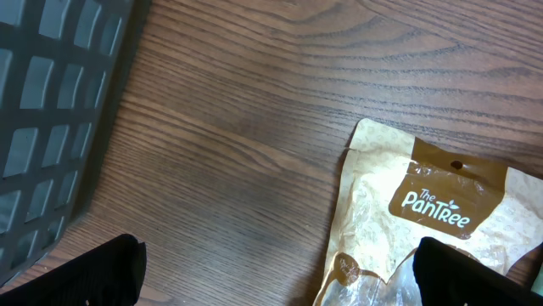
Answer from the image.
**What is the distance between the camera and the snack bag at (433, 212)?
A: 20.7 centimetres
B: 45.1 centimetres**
A

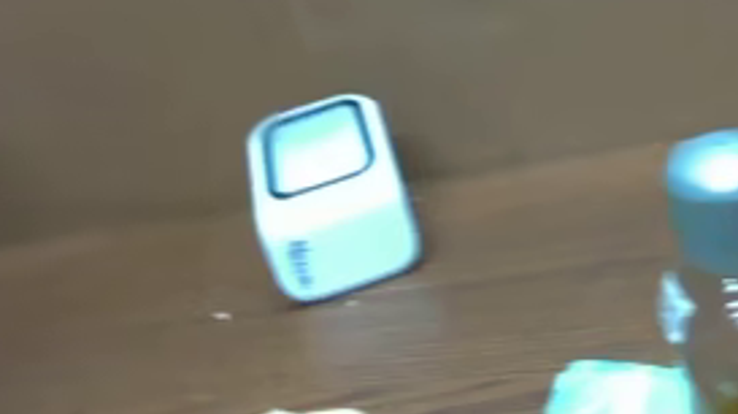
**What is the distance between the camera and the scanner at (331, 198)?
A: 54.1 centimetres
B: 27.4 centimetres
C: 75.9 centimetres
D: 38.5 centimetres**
A

